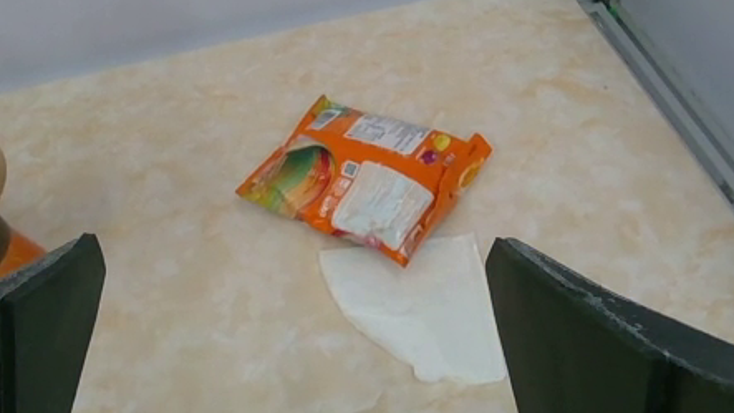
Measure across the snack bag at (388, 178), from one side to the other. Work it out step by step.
Physical span ≈ 14.1 cm
Opposite edges: (291, 138), (453, 205)
Span in pixels = √((453 - 291)² + (205 - 138)²) = 175 px
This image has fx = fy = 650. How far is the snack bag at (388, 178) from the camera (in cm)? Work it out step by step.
Distance from the camera = focal length × physical span / span in pixels = 650 × 14.1 / 175 = 52.4 cm
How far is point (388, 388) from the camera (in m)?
0.42
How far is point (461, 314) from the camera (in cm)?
44.4
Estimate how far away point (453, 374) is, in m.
0.42
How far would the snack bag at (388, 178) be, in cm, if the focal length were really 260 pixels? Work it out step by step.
Distance from the camera = focal length × physical span / span in pixels = 260 × 14.1 / 175 = 20.9 cm
